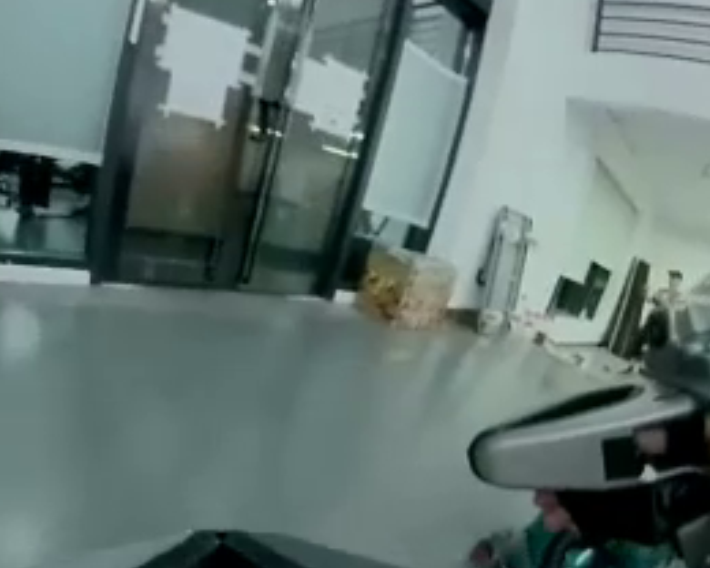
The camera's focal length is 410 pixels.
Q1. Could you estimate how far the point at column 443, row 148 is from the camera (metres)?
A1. approximately 3.544 m

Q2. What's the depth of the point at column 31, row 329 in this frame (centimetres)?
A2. approximately 123.0 cm

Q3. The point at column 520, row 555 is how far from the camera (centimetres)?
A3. approximately 85.0 cm

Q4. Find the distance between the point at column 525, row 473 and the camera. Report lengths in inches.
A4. approximately 6.8 in

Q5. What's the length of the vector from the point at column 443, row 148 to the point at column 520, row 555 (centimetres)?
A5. approximately 321.1 cm

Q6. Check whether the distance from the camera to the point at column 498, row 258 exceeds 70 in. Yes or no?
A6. yes

